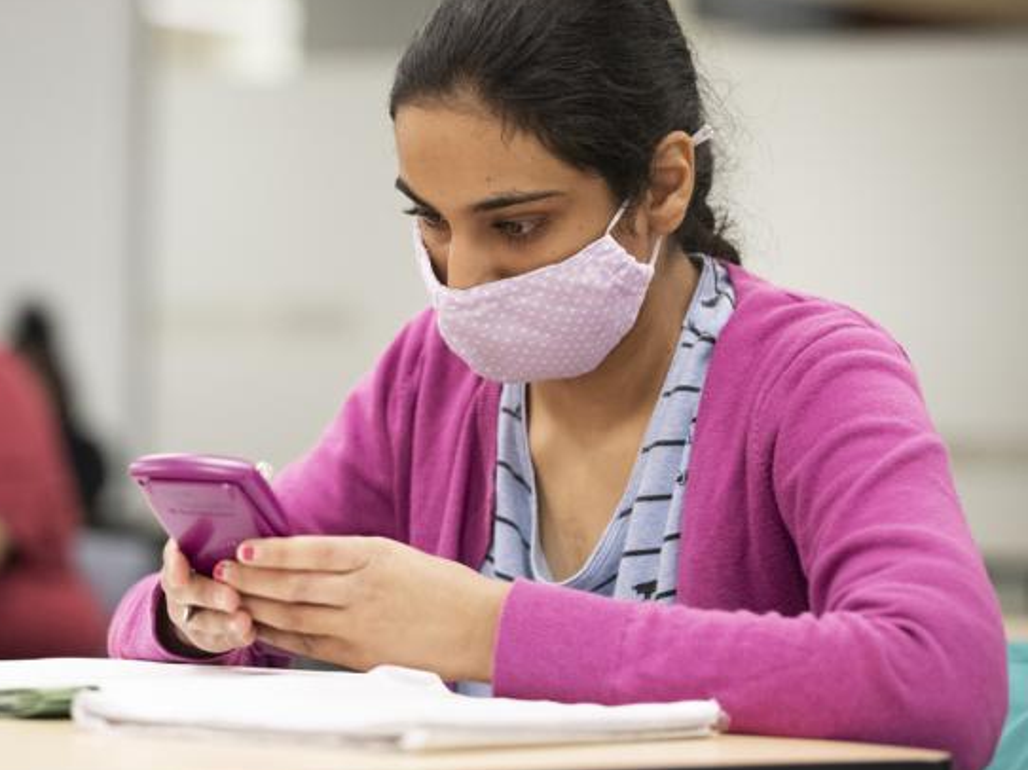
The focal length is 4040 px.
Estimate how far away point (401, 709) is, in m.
1.80
